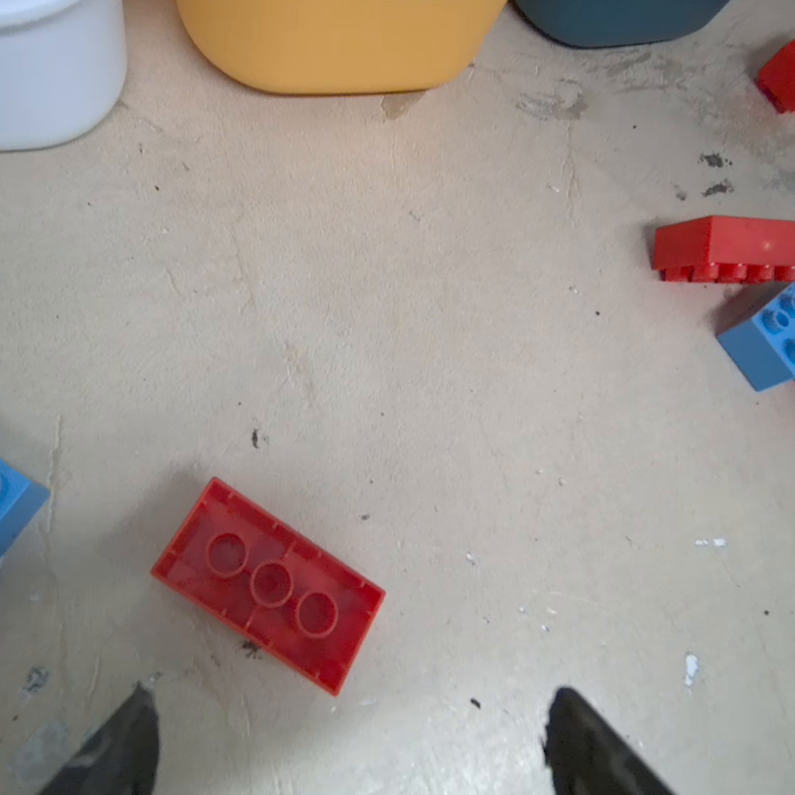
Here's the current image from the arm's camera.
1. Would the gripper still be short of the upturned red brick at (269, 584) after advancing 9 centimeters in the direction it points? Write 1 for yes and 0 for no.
0
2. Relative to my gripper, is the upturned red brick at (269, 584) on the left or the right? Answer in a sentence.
The upturned red brick at (269, 584) is positioned to the gripper's left.
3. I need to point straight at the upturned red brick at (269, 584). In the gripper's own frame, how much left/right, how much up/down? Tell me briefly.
The gripper should go 2.4 centimeters left and 3.0 centimeters down.
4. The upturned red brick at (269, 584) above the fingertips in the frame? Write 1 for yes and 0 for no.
1.
